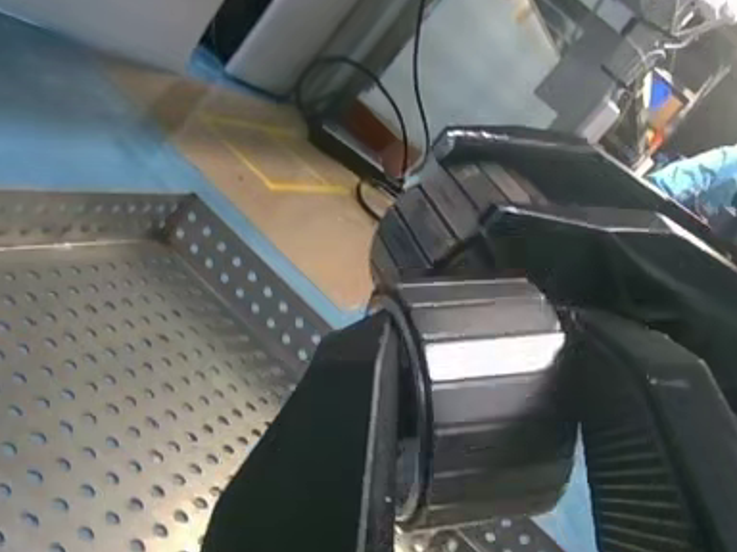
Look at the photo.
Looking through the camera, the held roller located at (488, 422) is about 0.097 m away.
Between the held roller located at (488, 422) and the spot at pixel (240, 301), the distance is 0.418 m.
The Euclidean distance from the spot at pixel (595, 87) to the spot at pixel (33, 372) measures 0.789 m.
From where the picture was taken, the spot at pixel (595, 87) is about 0.926 m away.
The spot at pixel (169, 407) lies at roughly 0.367 m from the camera.
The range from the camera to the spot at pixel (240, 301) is 0.503 m.
